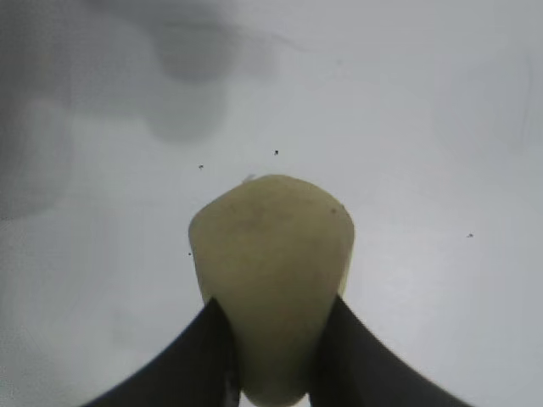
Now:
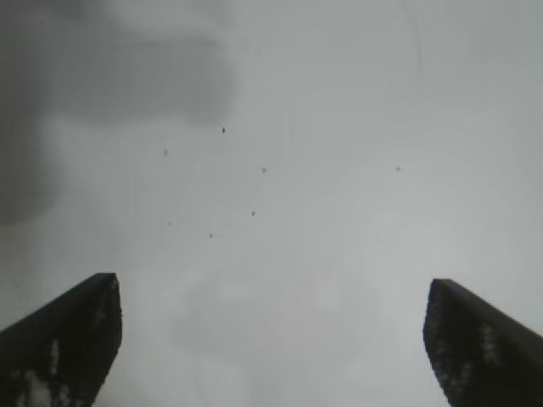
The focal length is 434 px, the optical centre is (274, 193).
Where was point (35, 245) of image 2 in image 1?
[28, 265]
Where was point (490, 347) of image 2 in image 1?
on the gripper
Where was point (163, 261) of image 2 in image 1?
[176, 307]
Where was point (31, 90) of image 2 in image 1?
[59, 85]
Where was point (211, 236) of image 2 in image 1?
hidden
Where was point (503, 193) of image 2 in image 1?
out of view
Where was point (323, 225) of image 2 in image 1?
[367, 297]
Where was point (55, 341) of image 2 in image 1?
on the gripper
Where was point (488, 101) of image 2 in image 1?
out of view
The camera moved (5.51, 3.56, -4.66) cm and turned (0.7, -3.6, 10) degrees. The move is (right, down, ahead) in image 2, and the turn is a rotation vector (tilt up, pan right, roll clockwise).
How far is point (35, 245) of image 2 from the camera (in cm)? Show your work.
In image 1: (28, 265)
Lens distortion: small
Without the rotation = (28, 265) rotated by (-0.7, 3.6, -10) degrees = (78, 306)
Shift in y = 306 - 245 = 61 px
Pixels from centre = 306 - 193 = 113 px
Depth = (focal length · move down - pixels from centre · move ahead) / shift = (434 · 3.56 - 113 · (-4.66)) / 61 = (1545.04 - (-526.58)) / 61 = 2071.62 / 61 = 34.0 cm
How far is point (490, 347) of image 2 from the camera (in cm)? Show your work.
In image 1: it moves with the camera, so can't triangulate
Depth by eye ≈ 9.1 cm
